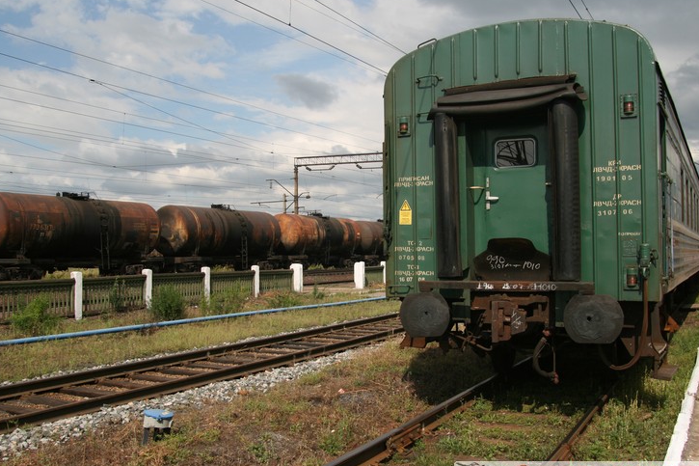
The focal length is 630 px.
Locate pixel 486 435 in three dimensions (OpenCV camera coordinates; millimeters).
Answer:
(1302, 1925, 5912)

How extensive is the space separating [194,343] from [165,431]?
21.1 feet

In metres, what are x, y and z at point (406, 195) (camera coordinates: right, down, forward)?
(0.64, -0.42, 7.04)

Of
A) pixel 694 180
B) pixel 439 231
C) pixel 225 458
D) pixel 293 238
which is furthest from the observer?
pixel 293 238

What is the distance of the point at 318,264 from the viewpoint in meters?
38.0

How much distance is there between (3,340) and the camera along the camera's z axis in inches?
485

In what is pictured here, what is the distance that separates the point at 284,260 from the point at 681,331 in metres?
22.8

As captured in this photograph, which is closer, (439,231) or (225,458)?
(225,458)

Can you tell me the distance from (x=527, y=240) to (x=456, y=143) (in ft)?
4.07

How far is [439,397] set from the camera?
740 centimetres

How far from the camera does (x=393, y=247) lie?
7.05 meters

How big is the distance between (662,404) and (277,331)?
29.9ft

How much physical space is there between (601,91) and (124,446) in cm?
571

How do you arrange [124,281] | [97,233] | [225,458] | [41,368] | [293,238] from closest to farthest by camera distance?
[225,458] → [41,368] → [124,281] → [97,233] → [293,238]

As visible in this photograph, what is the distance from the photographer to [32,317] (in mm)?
12901

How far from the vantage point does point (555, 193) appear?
235 inches

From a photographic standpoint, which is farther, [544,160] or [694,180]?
[694,180]

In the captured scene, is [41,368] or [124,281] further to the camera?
[124,281]

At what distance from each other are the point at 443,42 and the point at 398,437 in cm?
416

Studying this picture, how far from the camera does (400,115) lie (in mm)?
7071

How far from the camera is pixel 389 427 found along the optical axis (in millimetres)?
6388

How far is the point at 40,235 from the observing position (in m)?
19.6

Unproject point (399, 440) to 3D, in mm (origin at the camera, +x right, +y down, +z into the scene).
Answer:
(441, 1824, 5486)
